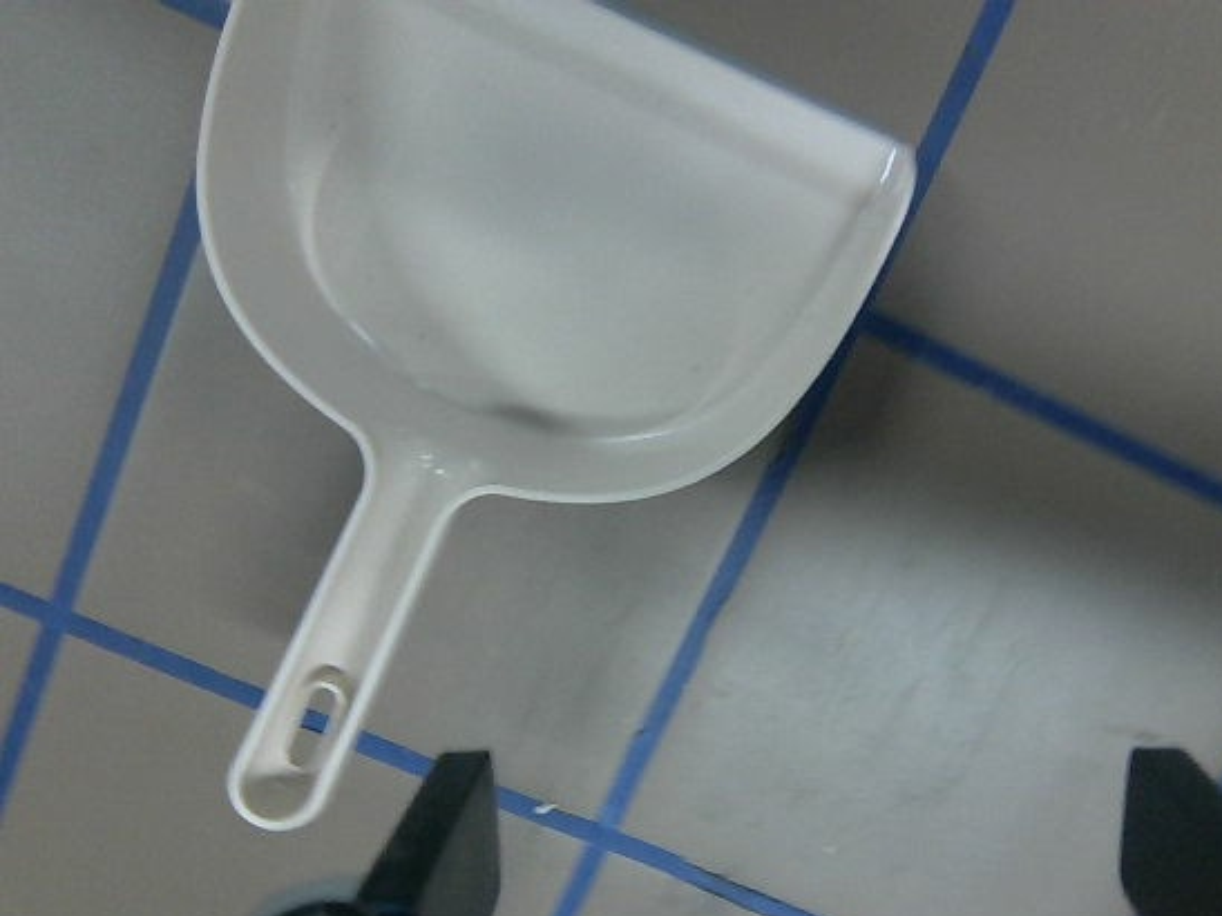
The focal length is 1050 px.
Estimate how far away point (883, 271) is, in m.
0.372
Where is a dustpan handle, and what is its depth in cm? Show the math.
Position in the image: (349, 631)
Opposite edges: (262, 825), (424, 452)
Size in the image = √((424 − 262)² + (825 − 452)²) = 407 px
Real size ≈ 12.5 cm
Depth = focal length × real size ÷ size in the image = 1050 × 12.5 ÷ 407 = 32.2 cm
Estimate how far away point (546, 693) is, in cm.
40.3
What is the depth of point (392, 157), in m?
0.354
